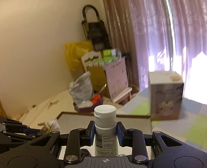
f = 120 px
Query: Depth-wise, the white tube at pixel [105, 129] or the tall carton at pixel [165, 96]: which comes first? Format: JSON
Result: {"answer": "white tube"}
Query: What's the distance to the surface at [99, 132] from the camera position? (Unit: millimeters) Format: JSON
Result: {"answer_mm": 114}
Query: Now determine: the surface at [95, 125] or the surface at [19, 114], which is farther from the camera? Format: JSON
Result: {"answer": "surface at [19, 114]"}
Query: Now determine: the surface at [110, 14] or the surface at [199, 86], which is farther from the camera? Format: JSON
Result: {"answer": "surface at [110, 14]"}
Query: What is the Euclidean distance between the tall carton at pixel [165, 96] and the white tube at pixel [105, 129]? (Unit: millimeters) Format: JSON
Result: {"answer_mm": 357}
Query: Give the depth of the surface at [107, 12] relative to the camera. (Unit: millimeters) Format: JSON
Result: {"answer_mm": 1716}
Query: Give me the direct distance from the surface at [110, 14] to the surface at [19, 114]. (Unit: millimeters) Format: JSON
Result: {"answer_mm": 2056}
